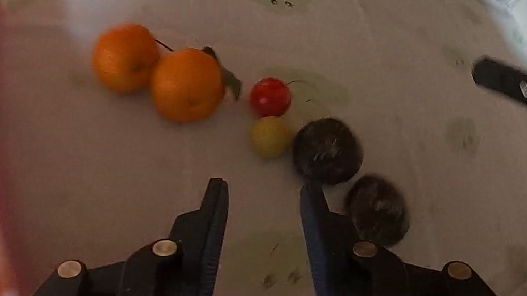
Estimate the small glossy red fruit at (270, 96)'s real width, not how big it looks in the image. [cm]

About 2.6 cm, judging by the image.

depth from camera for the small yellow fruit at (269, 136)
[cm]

The depth is 18.1 cm.

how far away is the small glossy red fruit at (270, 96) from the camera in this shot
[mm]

The camera is 190 mm from the small glossy red fruit at (270, 96).

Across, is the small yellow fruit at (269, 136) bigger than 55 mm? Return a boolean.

false

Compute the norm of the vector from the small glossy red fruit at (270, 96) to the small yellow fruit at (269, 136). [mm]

Somewhere around 25 mm.

